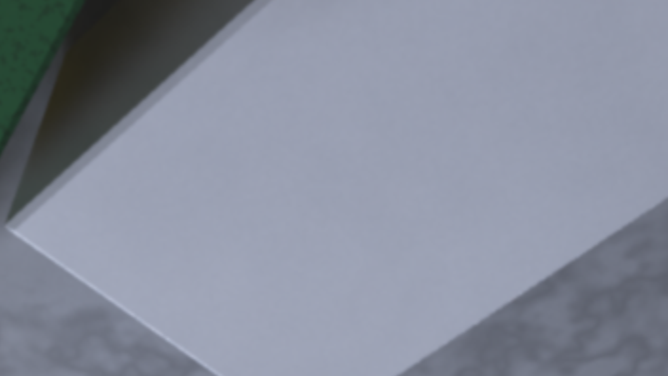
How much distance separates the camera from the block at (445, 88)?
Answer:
Roughly 10.9 centimetres
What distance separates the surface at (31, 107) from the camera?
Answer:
Roughly 16.1 centimetres
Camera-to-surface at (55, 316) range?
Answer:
Roughly 18.8 centimetres
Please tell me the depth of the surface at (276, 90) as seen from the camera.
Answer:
Roughly 10.7 centimetres
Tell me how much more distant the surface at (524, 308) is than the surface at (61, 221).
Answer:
Roughly 7.9 centimetres
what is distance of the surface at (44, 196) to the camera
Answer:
Roughly 11.4 centimetres
